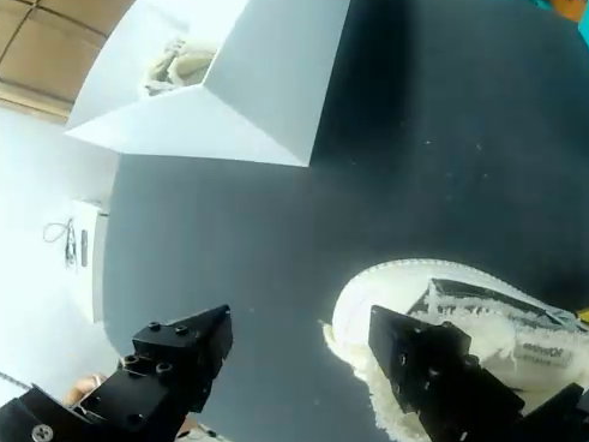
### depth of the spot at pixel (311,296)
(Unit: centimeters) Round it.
Roughly 22 centimeters from the viewpoint.

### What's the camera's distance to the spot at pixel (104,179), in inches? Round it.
Its depth is about 38 inches.

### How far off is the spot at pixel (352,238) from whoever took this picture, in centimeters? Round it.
Somewhere near 21 centimeters.

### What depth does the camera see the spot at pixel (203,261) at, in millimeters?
274 millimeters or so.

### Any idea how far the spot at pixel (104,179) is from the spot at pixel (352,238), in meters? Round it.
My estimate is 1.25 meters.

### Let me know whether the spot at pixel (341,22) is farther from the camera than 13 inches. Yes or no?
no

